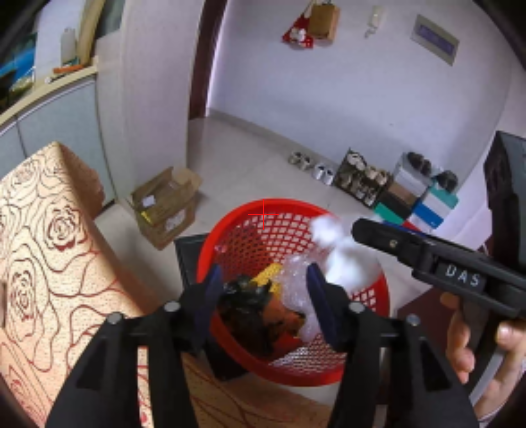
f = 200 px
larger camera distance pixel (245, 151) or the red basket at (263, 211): pixel (245, 151)
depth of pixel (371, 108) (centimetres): 123.2
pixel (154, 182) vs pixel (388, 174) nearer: pixel (154, 182)
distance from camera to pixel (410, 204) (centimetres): 129.2
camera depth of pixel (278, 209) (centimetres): 24.3
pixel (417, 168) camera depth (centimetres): 110.9
